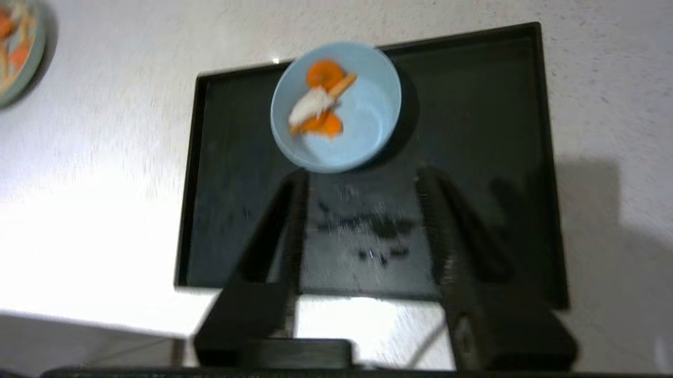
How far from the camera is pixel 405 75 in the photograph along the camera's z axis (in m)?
0.34

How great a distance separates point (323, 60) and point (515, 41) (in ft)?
0.60

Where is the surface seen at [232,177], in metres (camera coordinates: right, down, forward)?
(-0.115, -0.013, 0.371)

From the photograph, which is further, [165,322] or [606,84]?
[165,322]

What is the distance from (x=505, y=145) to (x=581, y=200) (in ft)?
0.25

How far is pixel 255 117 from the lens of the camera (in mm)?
378

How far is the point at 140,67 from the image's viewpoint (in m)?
0.44

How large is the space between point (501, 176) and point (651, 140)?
12.1 centimetres

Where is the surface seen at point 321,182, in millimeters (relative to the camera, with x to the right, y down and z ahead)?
(-17, -7, 343)

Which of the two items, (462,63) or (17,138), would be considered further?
(17,138)

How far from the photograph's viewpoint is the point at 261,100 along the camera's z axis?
380 millimetres

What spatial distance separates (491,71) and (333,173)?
179 millimetres

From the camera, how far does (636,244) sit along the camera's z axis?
26.7 cm

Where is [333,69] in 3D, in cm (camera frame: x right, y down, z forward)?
(-0.5, -11.9, 33.5)

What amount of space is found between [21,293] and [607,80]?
0.68m

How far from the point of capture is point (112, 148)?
42.5 centimetres

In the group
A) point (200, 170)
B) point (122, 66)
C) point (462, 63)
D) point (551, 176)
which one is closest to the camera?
point (551, 176)

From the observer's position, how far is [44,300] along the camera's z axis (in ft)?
1.33

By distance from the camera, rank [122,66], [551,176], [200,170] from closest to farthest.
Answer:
[551,176] → [200,170] → [122,66]

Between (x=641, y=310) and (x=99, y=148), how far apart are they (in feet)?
1.92

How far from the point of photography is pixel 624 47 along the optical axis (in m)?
0.30

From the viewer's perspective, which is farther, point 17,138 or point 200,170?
point 17,138

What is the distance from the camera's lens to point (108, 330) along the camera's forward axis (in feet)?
1.23
